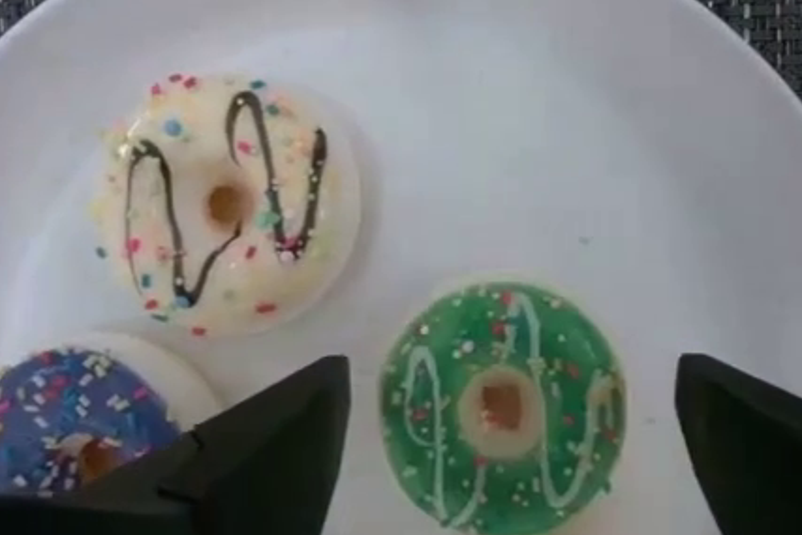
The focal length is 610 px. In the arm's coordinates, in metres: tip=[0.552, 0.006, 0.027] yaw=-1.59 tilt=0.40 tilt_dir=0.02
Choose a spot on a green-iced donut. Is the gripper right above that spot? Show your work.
Green-iced donut: pixel (502, 404)
Spot straight below the gripper: (519, 386)
Offset right in the image ≈ -0.003 m
Offset up in the image ≈ -0.003 m
Image right, in the arm's axes = (cos(yaw), sin(yaw)) = (cos(-1.59), sin(-1.59)) = (-0.019, -1.000)
Image up, in the arm's axes = (-sin(yaw), cos(yaw)) = (1.000, -0.019)
Move = offset right × image right + offset up × image up = -0.003 × (-0.019, -1.000) + (-0.003) × (1.000, -0.019) = (-0.003, 0.003) m
Goal = tip + move = (0.552, 0.006) + (-0.003, 0.003) = (0.549, 0.009) m
Distance to move = √((-0.003)² + 0.003²) = 0.004 m
Lined up (within 0.02 m)? 0.004 < 0.02, so yes
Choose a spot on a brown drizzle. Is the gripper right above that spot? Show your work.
Brown drizzle: pixel (310, 196)
Spot straight below the gripper: (519, 386)
Offset right in the image ≈ -0.037 m
Offset up in the image ≈ 0.034 m
Image right, in the arm's axes = (cos(yaw), sin(yaw)) = (cos(-1.59), sin(-1.59)) = (-0.019, -1.000)
Image up, in the arm's axes = (-sin(yaw), cos(yaw)) = (1.000, -0.019)
Move = offset right × image right + offset up × image up = -0.037 × (-0.019, -1.000) + 0.034 × (1.000, -0.019) = (0.035, 0.036) m
Goal = tip + move = (0.552, 0.006) + (0.035, 0.036) = (0.587, 0.042) m
Distance to move = √(0.035² + 0.036²) = 0.050 m
Lined up (within 0.02 m)? 0.050 ≥ 0.02, so no
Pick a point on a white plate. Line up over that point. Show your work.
White plate: pixel (722, 160)
Spot straight below the gripper: (519, 386)
Offset right in the image ≈ 0.040 m
Offset up in the image ≈ 0.043 m
Image right, in the arm's axes = (cos(yaw), sin(yaw)) = (cos(-1.59), sin(-1.59)) = (-0.019, -1.000)
Image up, in the arm's axes = (-sin(yaw), cos(yaw)) = (1.000, -0.019)
Move = offset right × image right + offset up × image up = 0.040 × (-0.019, -1.000) + 0.043 × (1.000, -0.019) = (0.042, -0.041) m
Goal = tip + move = (0.552, 0.006) + (0.042, -0.041) = (0.594, -0.035) m
Distance to move = √(0.042² + (-0.041)²) = 0.059 m
Lined up to begin with (within 0.02 m)? 0.059 ≥ 0.02, so no
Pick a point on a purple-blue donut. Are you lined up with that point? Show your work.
Purple-blue donut: pixel (61, 434)
Spot straight below the gripper: (519, 386)
Offset right in the image ≈ -0.085 m
Offset up in the image ≈ -0.009 m
Image right, in the arm's axes = (cos(yaw), sin(yaw)) = (cos(-1.59), sin(-1.59)) = (-0.019, -1.000)
Image up, in the arm's axes = (-sin(yaw), cos(yaw)) = (1.000, -0.019)
Move = offset right × image right + offset up × image up = -0.085 × (-0.019, -1.000) + (-0.009) × (1.000, -0.019) = (-0.007, 0.085) m
Goal = tip + move = (0.552, 0.006) + (-0.007, 0.085) = (0.545, 0.091) m
Distance to move = √((-0.007)² + 0.085²) = 0.085 m
Lined up (within 0.02 m)? 0.085 ≥ 0.02, so no
